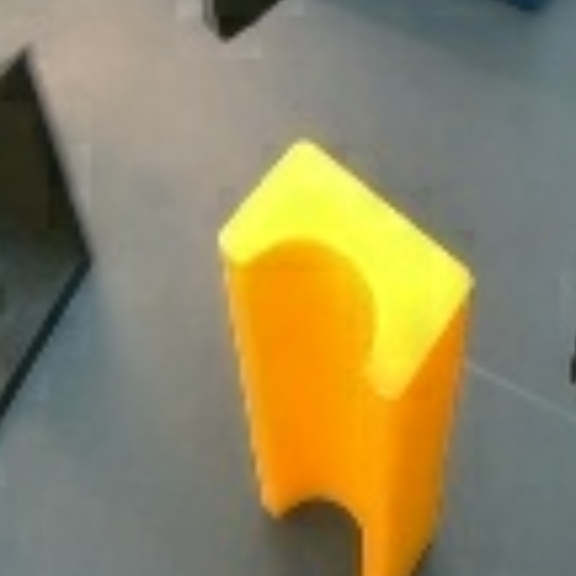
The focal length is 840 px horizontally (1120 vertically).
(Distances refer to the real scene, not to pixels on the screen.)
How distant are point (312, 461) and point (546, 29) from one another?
188 millimetres

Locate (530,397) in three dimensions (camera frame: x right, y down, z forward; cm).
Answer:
(8.1, 2.7, 26.9)

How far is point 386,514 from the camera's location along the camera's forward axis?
194mm

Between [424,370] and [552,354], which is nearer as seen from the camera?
[424,370]

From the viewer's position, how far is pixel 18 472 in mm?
270

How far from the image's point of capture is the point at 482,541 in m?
0.249

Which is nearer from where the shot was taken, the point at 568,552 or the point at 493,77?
the point at 568,552

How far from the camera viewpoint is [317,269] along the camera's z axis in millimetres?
183

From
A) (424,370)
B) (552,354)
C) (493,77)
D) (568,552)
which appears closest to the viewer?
(424,370)

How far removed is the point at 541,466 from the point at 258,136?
0.471ft

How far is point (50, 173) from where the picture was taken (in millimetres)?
271

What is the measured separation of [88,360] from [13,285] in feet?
0.108

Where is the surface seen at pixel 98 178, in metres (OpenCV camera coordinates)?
(-0.070, -0.031, 0.322)

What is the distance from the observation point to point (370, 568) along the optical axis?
0.723 ft

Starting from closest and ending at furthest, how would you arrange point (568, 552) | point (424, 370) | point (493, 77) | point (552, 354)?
point (424, 370), point (568, 552), point (552, 354), point (493, 77)

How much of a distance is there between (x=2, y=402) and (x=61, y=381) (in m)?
0.019

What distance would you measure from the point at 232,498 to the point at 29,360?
79 millimetres

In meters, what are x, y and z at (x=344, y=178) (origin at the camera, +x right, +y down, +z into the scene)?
(0.013, -0.018, 0.183)

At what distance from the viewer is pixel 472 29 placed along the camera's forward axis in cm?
34.6

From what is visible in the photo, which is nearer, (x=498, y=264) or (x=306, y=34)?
(x=498, y=264)

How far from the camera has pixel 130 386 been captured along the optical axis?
28.1 cm

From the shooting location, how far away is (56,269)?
0.969ft

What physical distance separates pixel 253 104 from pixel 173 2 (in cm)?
5.8
